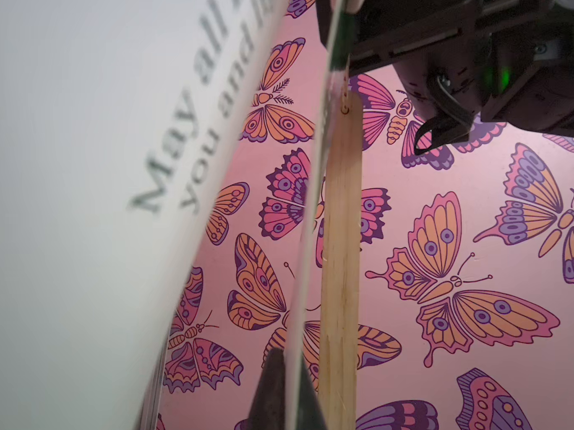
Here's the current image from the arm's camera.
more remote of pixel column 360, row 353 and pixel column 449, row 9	Pixel column 360, row 353.
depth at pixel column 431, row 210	47.5 centimeters.
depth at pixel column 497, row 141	46.7 centimeters.
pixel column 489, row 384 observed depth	42.4 centimeters.
